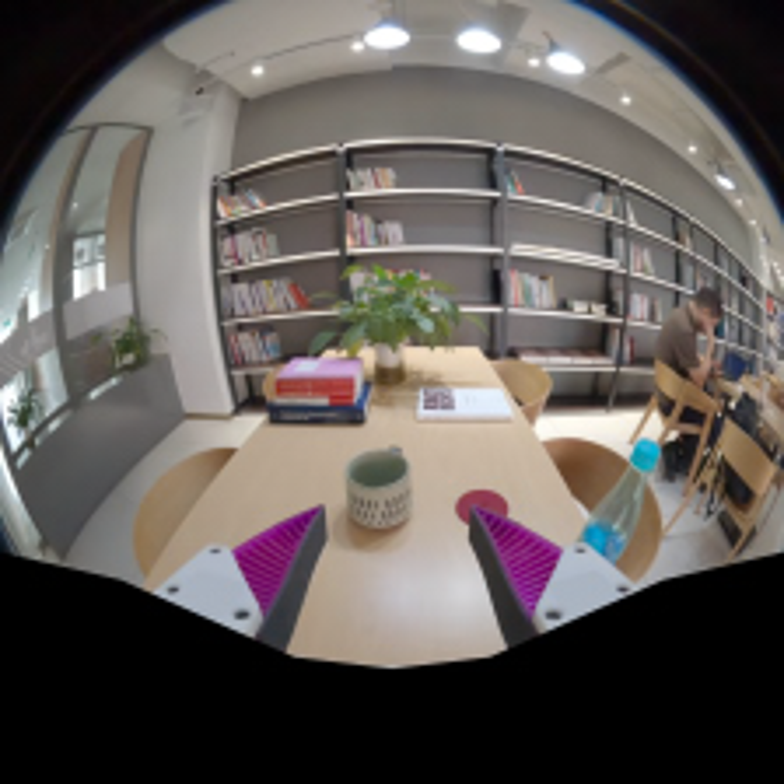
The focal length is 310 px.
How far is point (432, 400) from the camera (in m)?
0.797
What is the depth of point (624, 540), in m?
0.212
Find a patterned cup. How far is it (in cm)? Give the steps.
Location: (379, 491)
Edge pixels: (348, 488), (411, 488)
Apparent span = 411 − 348 = 63 px
True span ≈ 8.6 cm
Depth = focal length × true span ÷ apparent span = 310 × 8.6 ÷ 63 = 42.3 cm
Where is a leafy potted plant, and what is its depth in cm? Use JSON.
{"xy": [393, 313], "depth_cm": 77.5}
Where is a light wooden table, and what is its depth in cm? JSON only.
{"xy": [393, 526], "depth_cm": 43.1}
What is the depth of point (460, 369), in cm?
108.0
